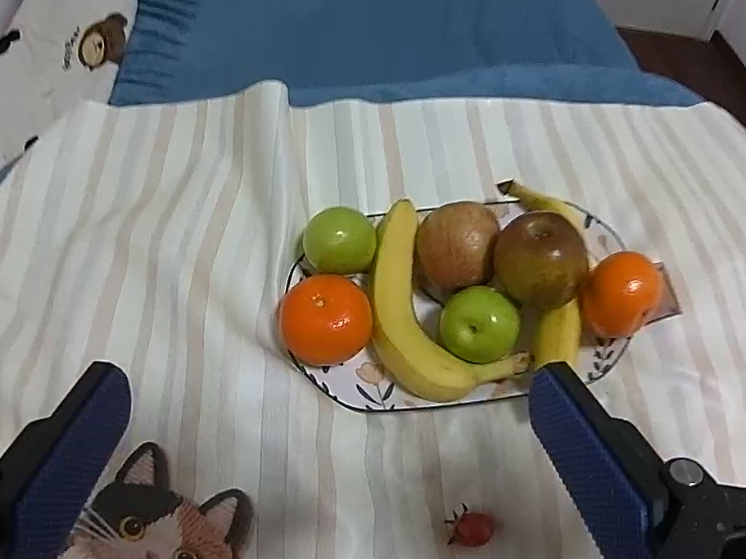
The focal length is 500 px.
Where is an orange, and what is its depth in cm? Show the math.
Location: (325, 317)
Edges: (279, 320), (372, 320)
Apparent size = 372 − 279 = 93 px
Real size ≈ 6.2 cm
Depth = focal length × real size / apparent size = 500 × 6.2 / 93 = 33.3 cm
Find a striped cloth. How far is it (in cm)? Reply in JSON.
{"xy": [139, 243], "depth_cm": 37.4}
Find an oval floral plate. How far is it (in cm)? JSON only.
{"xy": [357, 383], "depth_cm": 33.2}
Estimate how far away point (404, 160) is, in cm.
42.4
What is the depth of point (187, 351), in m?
0.325
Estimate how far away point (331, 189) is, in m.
0.417
